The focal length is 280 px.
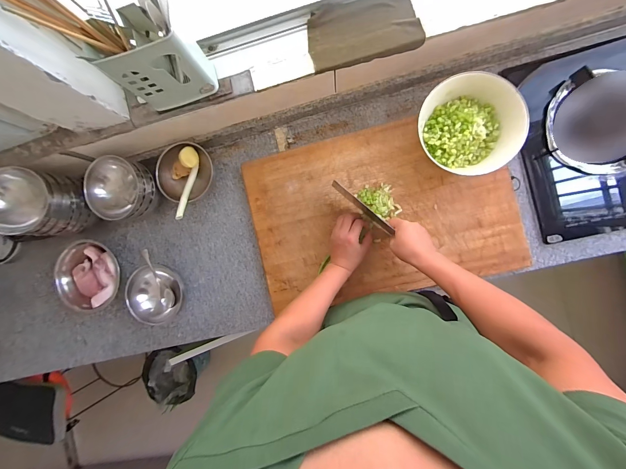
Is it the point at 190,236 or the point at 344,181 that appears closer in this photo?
the point at 344,181

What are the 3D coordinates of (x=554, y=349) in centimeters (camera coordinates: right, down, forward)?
(28.3, 13.5, 33.0)

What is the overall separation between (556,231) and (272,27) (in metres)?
0.75

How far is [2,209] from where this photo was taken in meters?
0.61

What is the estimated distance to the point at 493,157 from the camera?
1.922 ft

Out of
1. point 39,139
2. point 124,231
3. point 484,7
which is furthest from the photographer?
point 124,231

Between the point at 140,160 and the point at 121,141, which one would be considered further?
the point at 140,160

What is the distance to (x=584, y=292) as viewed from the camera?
127.2cm

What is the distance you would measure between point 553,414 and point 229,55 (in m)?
0.71

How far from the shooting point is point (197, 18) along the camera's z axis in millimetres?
503

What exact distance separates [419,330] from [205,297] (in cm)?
57.9

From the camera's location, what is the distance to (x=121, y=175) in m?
0.68

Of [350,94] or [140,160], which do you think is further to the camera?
[140,160]

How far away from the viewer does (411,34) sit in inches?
20.84

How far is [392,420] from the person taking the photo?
0.745ft

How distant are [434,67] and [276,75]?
1.171 feet

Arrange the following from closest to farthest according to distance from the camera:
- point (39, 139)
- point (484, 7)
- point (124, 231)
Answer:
point (484, 7) < point (39, 139) < point (124, 231)

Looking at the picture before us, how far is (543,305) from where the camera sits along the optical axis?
1.36 m

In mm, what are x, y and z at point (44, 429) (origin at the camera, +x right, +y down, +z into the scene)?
(-1112, 809, 1166)

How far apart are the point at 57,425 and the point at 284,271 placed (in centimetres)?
136.9

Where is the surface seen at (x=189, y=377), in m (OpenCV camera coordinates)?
(-0.606, 0.703, 1.381)

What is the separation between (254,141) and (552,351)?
0.69 metres

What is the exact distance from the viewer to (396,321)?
0.37m
